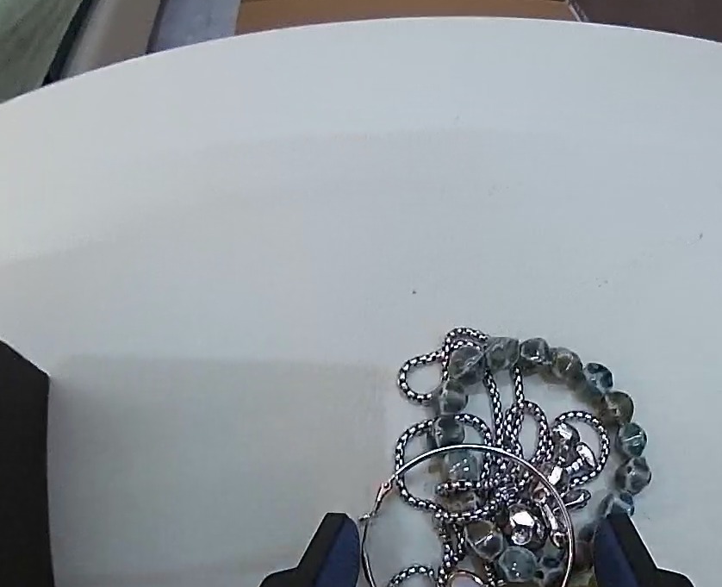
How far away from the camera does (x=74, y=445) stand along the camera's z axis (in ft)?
0.413

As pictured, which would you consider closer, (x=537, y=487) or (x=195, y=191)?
(x=537, y=487)

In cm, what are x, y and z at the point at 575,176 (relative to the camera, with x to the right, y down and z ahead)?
(7.1, -4.2, 16.9)

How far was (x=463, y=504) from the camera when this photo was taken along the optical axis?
0.120 metres

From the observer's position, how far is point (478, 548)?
114 millimetres

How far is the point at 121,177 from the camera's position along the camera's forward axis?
165 mm

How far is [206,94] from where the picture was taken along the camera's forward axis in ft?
0.598

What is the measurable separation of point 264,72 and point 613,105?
5.31 inches

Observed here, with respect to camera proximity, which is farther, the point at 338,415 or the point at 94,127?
the point at 94,127

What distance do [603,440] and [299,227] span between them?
0.346 feet

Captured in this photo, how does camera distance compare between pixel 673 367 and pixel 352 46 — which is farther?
pixel 352 46

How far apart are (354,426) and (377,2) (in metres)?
1.001

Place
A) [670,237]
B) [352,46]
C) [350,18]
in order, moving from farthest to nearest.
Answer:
1. [350,18]
2. [352,46]
3. [670,237]

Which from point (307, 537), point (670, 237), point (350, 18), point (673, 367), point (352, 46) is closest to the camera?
point (307, 537)

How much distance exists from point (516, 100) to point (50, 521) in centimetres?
20.4

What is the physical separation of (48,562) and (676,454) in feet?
0.582

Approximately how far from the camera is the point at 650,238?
0.158m

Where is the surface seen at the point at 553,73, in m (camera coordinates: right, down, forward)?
(0.073, -0.092, 0.194)

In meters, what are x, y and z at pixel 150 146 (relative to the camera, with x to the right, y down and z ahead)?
(-0.075, -0.053, 0.171)

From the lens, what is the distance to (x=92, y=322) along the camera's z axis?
14.2 centimetres

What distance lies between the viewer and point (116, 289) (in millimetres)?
147

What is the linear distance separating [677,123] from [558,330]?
4.71 inches

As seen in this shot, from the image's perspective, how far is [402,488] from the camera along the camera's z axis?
0.123 meters
